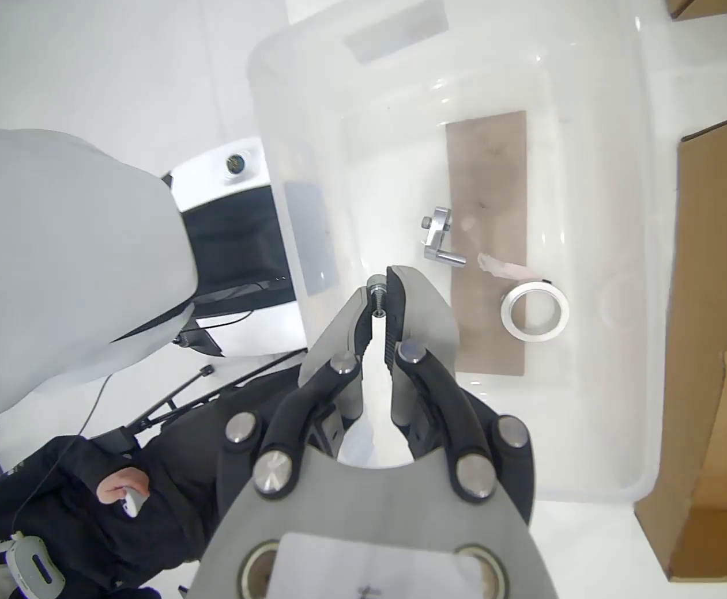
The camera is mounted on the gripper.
how far away is the brown card strip located at (x=489, y=166) from the camera in this shot
(Unit: inches) Tell me briefly.
Depth: 8.2in.

how far away is the small metal bolt located at (x=376, y=289) from the camera in this shot
(Unit: inches) Tell me briefly.
Depth: 4.9in.

how far away is the surface at (x=217, y=280) from the camera in this shot
(Unit: inches) Tell me briefly.
Depth: 28.3in.

how far away is the surface at (x=130, y=249) from the camera in this shot
(Unit: inches) Tell me briefly.
Depth: 9.3in.

how far away is the bent metal bracket located at (x=439, y=243) from the camera in this shot
(Unit: inches) Tell me briefly.
Depth: 8.6in.

